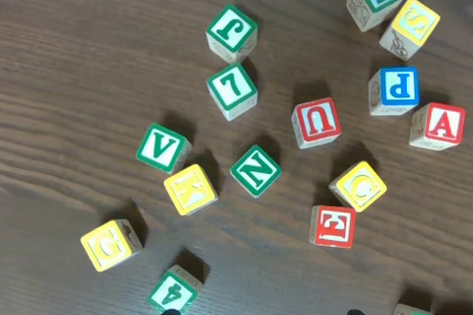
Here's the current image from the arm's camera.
(1) Would it be wrong to say the red-edged block near <315, 118> is in the left half of the picture?
Solution: yes
(2) Suppose a robot drags the red-edged block near <315, 118> a little to the left. Relative to the image, is that toward the centre or away from the centre?
Solution: toward the centre
(3) Which side of the wooden block near <111, 242> would you tap to send it toward the middle of the picture, left or right?
Solution: left
